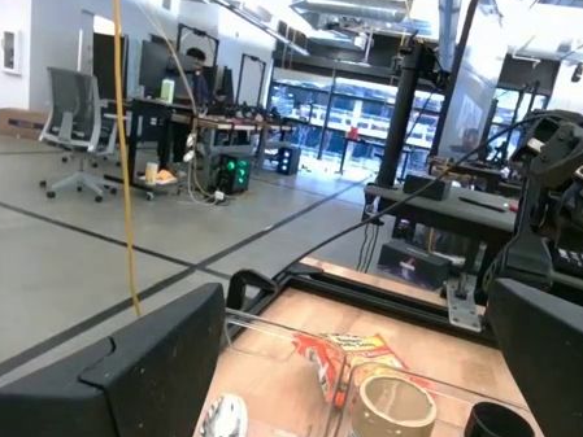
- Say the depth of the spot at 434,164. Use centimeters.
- 99.1cm
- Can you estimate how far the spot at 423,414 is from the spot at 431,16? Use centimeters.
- 565.4cm
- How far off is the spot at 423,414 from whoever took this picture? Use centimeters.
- 30.3cm
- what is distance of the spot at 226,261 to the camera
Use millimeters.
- 3074mm
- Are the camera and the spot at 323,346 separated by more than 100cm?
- No
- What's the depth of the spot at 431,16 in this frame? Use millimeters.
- 5042mm
